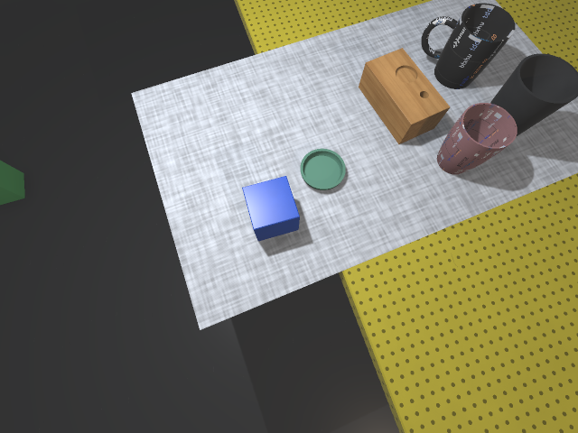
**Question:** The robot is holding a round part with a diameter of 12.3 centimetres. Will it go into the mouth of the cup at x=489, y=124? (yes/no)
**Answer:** No

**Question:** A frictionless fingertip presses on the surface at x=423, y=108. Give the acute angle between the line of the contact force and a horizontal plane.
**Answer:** 90°

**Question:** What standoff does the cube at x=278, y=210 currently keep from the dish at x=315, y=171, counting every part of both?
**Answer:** 2.8 centimetres

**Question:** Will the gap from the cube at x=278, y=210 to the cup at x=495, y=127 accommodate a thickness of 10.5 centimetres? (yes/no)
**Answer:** Yes

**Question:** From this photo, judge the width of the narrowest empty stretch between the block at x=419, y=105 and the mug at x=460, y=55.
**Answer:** 4.3 centimetres

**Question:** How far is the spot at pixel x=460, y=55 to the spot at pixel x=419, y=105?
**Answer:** 10.0 centimetres

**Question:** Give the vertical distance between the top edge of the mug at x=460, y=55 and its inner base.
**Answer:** 8.7 centimetres

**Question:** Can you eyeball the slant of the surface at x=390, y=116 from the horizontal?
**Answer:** 90°

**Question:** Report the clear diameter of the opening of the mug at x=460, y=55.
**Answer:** 6.4 centimetres

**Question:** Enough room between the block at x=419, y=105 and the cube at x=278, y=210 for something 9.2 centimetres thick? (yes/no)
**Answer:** Yes

